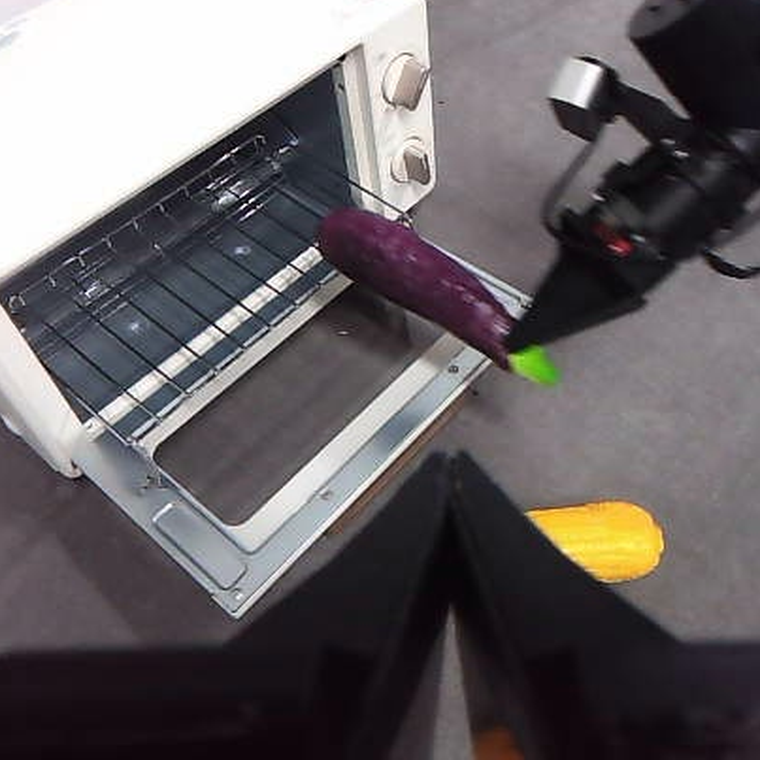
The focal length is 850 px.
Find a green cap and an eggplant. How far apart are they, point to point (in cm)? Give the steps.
Green cap: pixel (528, 363), depth ≈ 51.7 cm
Eggplant: pixel (372, 249), depth ≈ 53.6 cm
Offset across the image ≈ 11.9 cm
Depth offset = 53.6 - 51.7 = 1.9 cm
Distance = √(offset across the image² + depth offset²) = √(11.9² + 1.9²) = 12.1 cm
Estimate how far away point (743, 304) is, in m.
0.661
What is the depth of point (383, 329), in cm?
65.6
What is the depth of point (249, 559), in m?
0.490
